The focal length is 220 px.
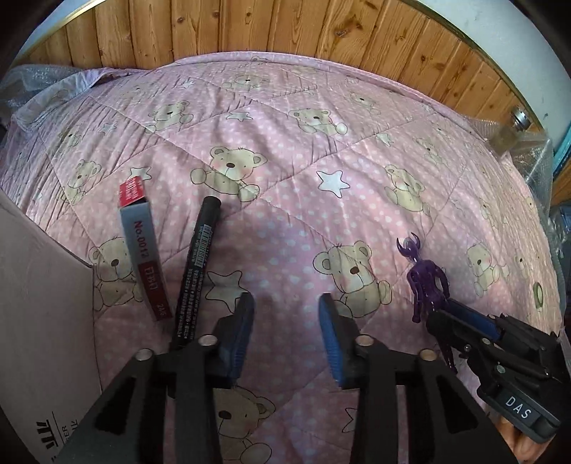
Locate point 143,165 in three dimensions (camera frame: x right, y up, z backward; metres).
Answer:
(-0.132, 0.071, -0.165)

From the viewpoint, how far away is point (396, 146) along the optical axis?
0.233m

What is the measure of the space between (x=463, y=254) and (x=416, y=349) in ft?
0.399

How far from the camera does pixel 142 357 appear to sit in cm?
6.1

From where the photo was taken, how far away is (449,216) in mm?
196

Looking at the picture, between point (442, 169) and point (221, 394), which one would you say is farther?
point (442, 169)

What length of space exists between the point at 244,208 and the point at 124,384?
137mm

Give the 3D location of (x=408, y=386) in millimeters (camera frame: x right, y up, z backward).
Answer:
(49, -57, -63)

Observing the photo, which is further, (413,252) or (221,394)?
(413,252)

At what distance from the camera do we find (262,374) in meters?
0.113

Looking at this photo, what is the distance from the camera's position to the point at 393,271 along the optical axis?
0.509 ft

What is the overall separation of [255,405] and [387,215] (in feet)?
0.585

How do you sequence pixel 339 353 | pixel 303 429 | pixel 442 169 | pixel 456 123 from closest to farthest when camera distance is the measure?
1. pixel 339 353
2. pixel 303 429
3. pixel 442 169
4. pixel 456 123

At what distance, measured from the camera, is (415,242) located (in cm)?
17.0

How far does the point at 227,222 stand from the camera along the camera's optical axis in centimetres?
15.3

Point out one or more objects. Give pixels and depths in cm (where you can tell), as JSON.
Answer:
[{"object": "cardboard box wall", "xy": [39, 293]}, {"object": "grey-and-red slim carton", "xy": [143, 246], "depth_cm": 8.1}, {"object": "pink bear-print quilt", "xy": [286, 150], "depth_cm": 19.4}, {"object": "black marker pen", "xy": [196, 264], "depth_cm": 12.7}]

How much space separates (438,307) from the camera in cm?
12.4

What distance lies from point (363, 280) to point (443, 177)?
0.207 metres
